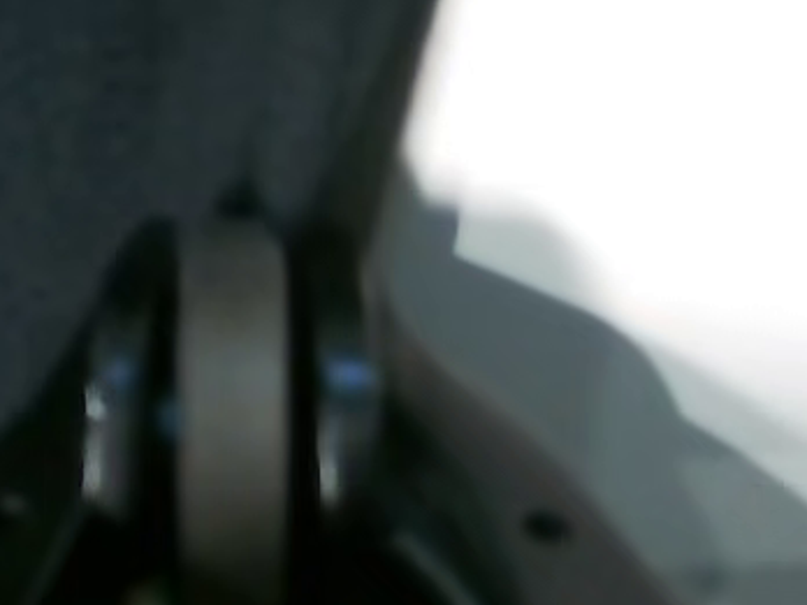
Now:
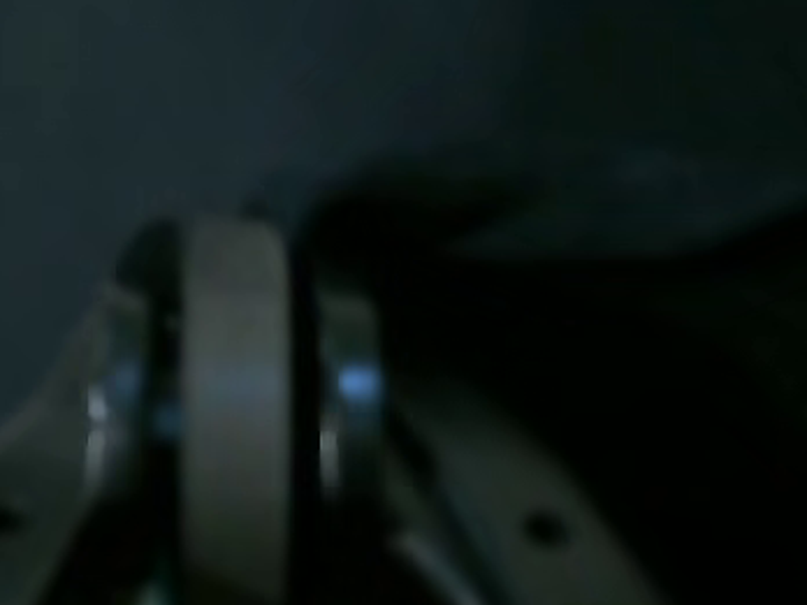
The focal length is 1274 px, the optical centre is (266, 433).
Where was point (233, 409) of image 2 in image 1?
moved
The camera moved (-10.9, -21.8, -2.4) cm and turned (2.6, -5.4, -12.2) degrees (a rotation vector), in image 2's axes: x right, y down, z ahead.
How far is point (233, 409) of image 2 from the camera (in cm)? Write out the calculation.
In image 1: it moved, so can't triangulate
Depth by eye ~ 9.5 cm
